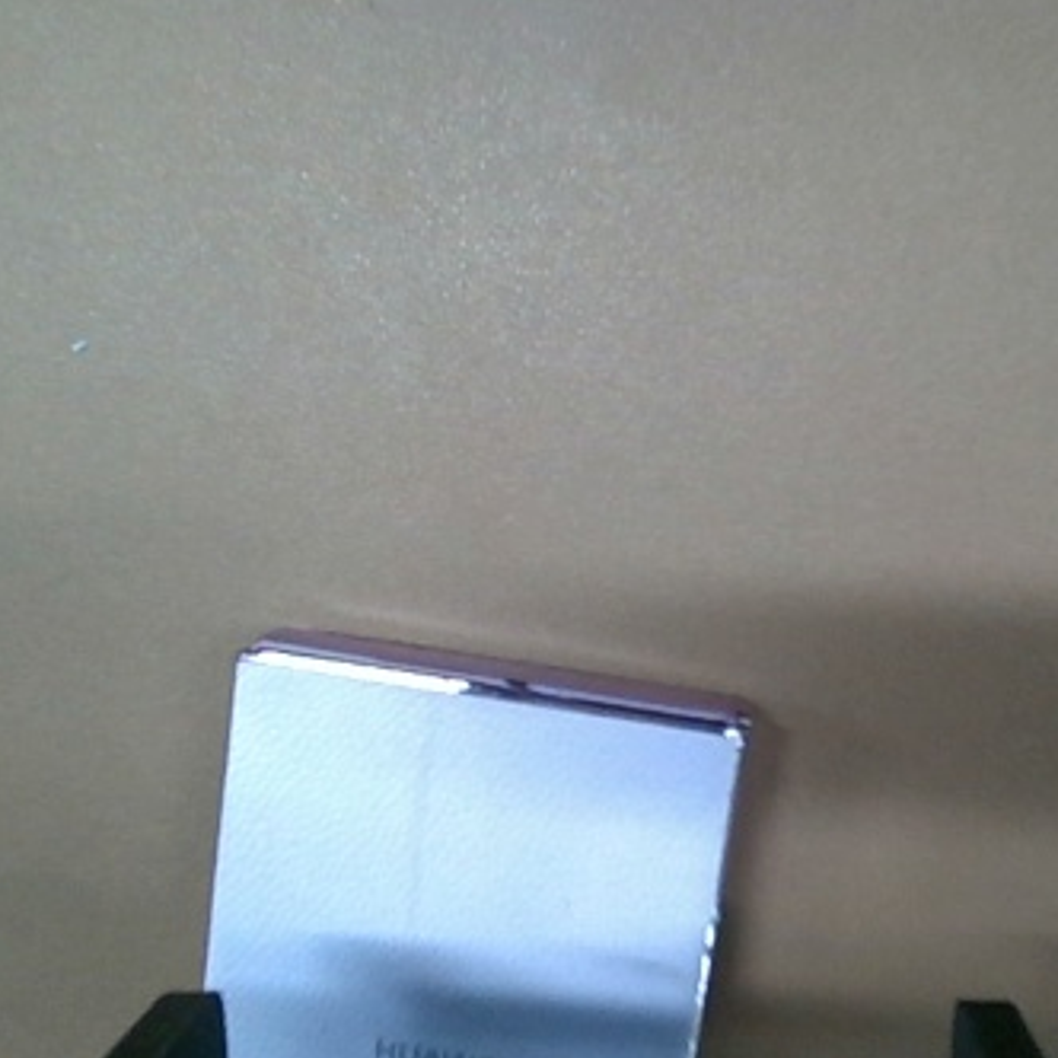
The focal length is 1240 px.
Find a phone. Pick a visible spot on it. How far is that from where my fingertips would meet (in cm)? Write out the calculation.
Where the fingertips would meet: pixel (602, 1030), depth ≈ 16.4 cm
Phone: pixel (473, 849), depth ≈ 17.8 cm
Ahead = object depth - fingertip depth = 17.8 - 16.4 = 1.4 cm
Right of the fingertips ≈ -1.9 cm
Down from the fingertips ≈ -2.1 cm
Straight-line distance = sqrt(ahead^2 + right^2 + down^2) = sqrt(1.4^2 + (-1.9)^2 + (-2.1)^2) = 3.2 cm
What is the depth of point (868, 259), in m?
0.179
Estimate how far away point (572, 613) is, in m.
0.189
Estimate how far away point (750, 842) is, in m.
0.189
